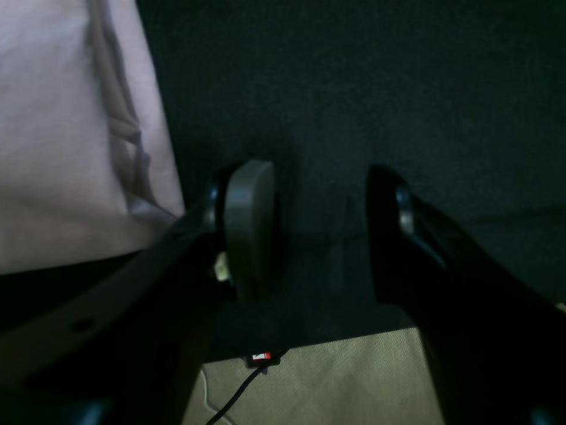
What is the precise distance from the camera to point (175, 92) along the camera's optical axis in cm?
15.1

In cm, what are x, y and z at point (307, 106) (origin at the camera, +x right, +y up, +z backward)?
(1.2, 5.0, -15.3)

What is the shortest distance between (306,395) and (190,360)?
1093 millimetres

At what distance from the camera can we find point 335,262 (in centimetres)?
16.5

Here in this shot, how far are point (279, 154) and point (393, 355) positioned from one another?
1.045m

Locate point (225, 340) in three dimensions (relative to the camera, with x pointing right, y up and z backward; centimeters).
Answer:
(-2.9, -6.6, -17.0)

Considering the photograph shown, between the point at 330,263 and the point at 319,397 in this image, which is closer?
the point at 330,263

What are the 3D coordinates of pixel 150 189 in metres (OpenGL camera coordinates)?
(-0.060, 0.010, -0.155)

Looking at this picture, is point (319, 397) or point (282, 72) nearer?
point (282, 72)

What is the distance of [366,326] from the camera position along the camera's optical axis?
0.170 meters

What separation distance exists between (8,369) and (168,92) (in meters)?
0.127

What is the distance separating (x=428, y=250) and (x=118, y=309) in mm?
67

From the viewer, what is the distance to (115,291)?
0.069 m

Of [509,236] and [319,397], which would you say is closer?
[509,236]

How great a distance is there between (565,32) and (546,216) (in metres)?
0.094

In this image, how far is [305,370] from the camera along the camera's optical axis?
1.017 meters

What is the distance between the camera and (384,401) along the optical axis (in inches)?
40.60

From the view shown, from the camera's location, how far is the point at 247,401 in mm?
1023

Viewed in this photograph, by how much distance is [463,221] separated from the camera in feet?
0.532

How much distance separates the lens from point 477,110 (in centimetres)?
15.3

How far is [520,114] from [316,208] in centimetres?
11.5
